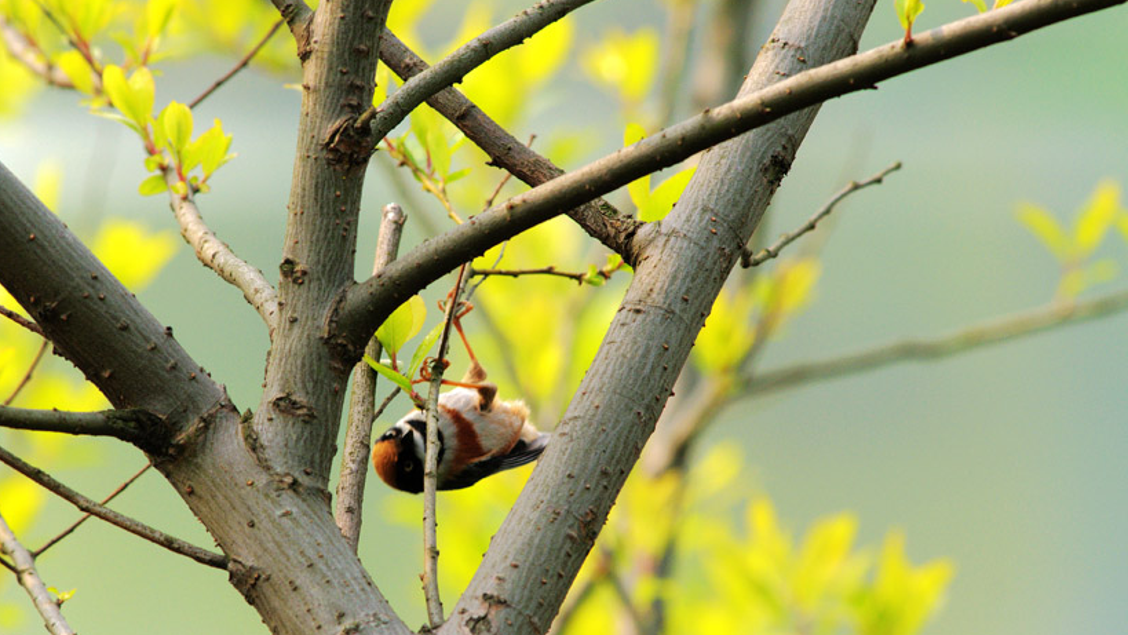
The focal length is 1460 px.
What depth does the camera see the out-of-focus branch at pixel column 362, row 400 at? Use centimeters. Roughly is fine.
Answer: I'd estimate 58 centimeters.
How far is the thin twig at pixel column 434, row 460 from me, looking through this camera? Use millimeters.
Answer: That's 533 millimeters.
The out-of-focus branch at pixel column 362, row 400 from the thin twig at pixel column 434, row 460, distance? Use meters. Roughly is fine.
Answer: That's roughly 0.06 meters.
